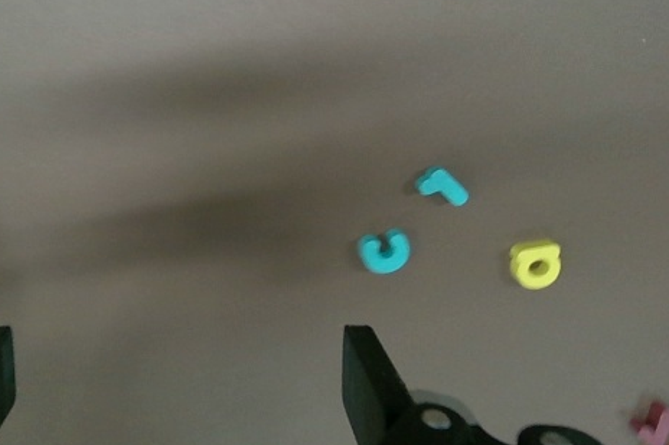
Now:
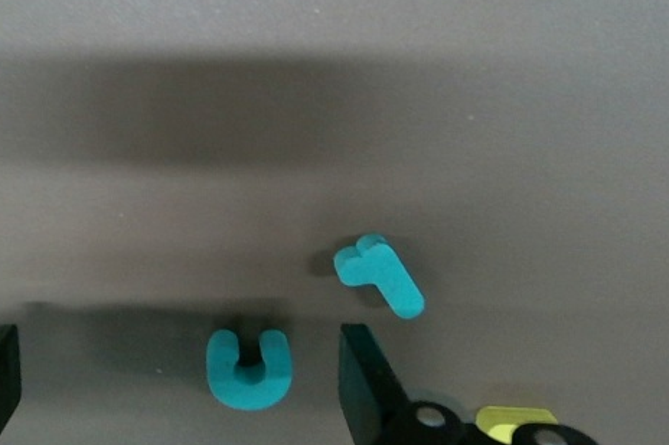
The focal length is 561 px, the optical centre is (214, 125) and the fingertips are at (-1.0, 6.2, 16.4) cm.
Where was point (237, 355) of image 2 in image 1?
[378, 243]
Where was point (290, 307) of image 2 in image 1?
[398, 213]
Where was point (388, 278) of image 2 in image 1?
[446, 186]
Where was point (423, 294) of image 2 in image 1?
[467, 190]
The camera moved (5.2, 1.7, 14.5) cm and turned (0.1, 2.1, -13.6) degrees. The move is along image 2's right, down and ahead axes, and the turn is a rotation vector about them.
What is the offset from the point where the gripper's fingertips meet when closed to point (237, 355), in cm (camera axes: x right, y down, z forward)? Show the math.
In image 1: (378, 243)
Lens distortion: small
With the camera's turn undone = (378, 243) rotated by (-0.1, -2.1, 13.6) degrees = (324, 275)
Disparity in x = 324 − 237 = 87 px
Pixels from centre = 324 − 214 = 110 px
Depth = (focal length × move right − pixels from centre × move ahead) / disparity = (561 × 5.2 − 110 × 14.5) / 87 = (2917.2 − 1595) / 87 = 1322.2 / 87 = 15.2 cm
Right of the camera = (x − centre x) × depth / focal length = (237 − 214) × 15.2 / 561 = 0.6 cm
Down from the camera = (y − centre y) × depth / focal length = (355 − 125) × 15.2 / 561 = 6.2 cm
From the fingertips = (right, down, depth) − fingertips = (0.6, 6.2, 15.2) − (-1.0, 6.2, 16.4) = (1.6, 0.0, -1.2) cm
Between the fingers? yes
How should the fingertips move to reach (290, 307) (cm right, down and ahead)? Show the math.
In image 1: (398, 213)
Lens distortion: small
With the camera's turn undone = (398, 213) rotated by (-0.1, -2.1, 13.6) degrees = (350, 251)
Disparity in x = 350 − 290 = 60 px
Pixels from centre = 350 − 214 = 136 px
Depth = (focal length × move right − pixels from centre × move ahead) / disparity = (561 × 5.2 − 136 × 14.5) / 60 = (2917.2 − 1972) / 60 = 945.2 / 60 = 15.8 cm
Right of the camera = (x − centre x) × depth / focal length = (290 − 214) × 15.8 / 561 = 2.1 cm
Down from the camera = (y − centre y) × depth / focal length = (307 − 125) × 15.8 / 561 = 5.1 cm
From the fingertips = (right, down, depth) − fingertips = (2.1, 5.1, 15.8) − (-1.0, 6.2, 16.4) = (3.1, -1.1, -0.6) cm
Between the fingers? maybe
